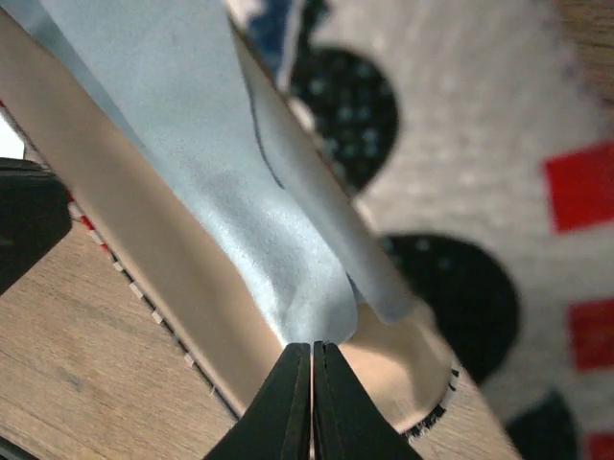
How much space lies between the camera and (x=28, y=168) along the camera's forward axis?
8.3cm

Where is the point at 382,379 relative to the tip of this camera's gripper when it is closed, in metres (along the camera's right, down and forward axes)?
(0.020, 0.008, 0.009)

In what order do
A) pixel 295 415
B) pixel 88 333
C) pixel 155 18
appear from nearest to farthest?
pixel 295 415 < pixel 155 18 < pixel 88 333

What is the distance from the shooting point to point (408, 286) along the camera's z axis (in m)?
0.085

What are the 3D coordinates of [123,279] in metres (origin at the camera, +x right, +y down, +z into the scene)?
(-0.068, 0.018, 0.138)

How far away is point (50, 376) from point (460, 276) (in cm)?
20.3

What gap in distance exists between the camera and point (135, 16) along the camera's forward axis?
0.281 ft

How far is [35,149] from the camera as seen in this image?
3.41 inches

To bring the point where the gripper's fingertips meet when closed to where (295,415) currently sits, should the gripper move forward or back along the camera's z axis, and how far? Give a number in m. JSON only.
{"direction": "back", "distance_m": 0.032}

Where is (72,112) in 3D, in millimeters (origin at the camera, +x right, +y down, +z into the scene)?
(-62, -31, 98)

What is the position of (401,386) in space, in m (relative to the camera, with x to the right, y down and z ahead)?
(0.027, 0.043, 0.103)

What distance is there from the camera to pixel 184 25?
82 mm

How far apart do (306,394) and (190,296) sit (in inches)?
1.69

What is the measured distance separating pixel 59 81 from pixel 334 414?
10.7 cm

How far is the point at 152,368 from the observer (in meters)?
0.152

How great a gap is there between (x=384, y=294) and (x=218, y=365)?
0.148ft

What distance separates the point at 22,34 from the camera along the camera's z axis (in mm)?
99

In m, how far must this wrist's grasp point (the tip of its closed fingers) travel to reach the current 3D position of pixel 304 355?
0.013

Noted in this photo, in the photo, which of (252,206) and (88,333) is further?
(88,333)

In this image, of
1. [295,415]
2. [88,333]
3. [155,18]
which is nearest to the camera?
[295,415]

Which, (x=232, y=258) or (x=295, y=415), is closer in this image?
(x=295, y=415)

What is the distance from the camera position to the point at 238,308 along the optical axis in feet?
0.342

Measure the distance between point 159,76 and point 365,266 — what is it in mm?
67

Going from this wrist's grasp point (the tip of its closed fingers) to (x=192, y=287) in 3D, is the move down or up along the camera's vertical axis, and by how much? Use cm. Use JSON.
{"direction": "up", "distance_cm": 1.9}

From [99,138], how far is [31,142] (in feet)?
0.055

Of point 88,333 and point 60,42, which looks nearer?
point 60,42

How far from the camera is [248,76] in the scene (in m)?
0.081
